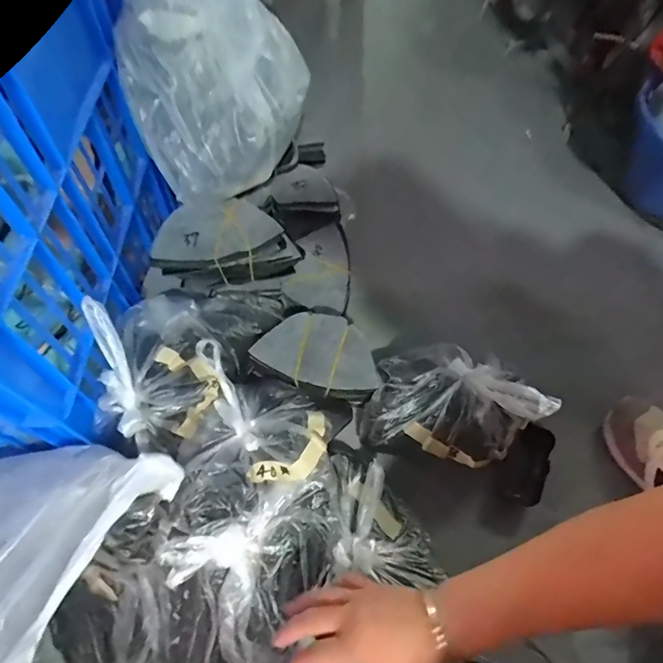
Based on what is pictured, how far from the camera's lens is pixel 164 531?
425 mm

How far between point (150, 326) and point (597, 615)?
505 millimetres

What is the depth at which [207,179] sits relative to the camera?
0.537m

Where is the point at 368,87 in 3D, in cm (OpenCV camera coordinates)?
(8.6, -55.8, 105.8)

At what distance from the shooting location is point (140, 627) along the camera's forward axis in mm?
395

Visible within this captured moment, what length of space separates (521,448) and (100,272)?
55.3 centimetres

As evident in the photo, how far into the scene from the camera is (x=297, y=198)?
70.1 cm

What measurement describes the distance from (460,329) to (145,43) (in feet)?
1.790

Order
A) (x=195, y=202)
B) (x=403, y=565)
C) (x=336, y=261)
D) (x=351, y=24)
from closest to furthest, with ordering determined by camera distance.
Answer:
(x=403, y=565) < (x=195, y=202) < (x=336, y=261) < (x=351, y=24)

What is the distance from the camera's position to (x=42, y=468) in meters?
0.420

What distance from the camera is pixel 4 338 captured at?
13.52 inches

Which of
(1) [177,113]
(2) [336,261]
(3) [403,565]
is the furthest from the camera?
(2) [336,261]

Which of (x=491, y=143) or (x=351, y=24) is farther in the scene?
(x=351, y=24)

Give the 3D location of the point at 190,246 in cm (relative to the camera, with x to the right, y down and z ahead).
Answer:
(-17.8, -10.4, 56.2)

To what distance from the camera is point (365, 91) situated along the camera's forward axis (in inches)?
42.12

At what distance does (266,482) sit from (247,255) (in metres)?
0.299

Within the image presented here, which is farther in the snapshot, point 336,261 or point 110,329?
point 336,261

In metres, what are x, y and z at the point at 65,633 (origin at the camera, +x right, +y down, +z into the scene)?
(-0.265, 0.301, 0.404)

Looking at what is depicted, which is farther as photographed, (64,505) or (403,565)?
(403,565)

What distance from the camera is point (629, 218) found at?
75.8 cm

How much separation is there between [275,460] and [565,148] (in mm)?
838

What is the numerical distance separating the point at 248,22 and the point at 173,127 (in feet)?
0.504

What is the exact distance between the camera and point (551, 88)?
3.074ft
